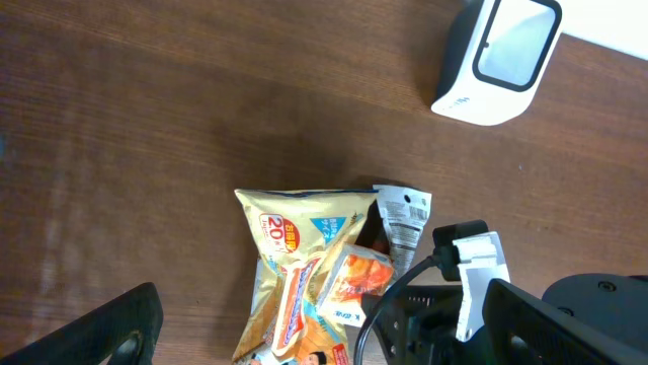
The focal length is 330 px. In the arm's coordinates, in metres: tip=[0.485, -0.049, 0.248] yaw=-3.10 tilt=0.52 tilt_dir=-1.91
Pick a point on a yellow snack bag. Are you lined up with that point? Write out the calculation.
Yellow snack bag: pixel (307, 222)
Where the gripper would land: (278, 228)
Gap right in the picture: about 0.026 m
Gap up in the picture: about 0.004 m
Picture right, in the arm's axes = (cos(yaw), sin(yaw)) = (cos(-3.10), sin(-3.10)) = (-0.999, -0.042)
Picture up, in the arm's axes = (-sin(yaw), cos(yaw)) = (0.042, -0.999)
Move = gap right * picture right + gap up * picture up = 0.026 * (-0.999, -0.042) + 0.004 * (0.042, -0.999) = (-0.026, -0.005) m
Target = tip + move = (0.485, -0.049) + (-0.026, -0.005) = (0.459, -0.054) m
Distance to move = sqrt((-0.026)^2 + (-0.005)^2) = 0.026 m
Lined up (within 0.02 m)? 0.026 >= 0.02, so no
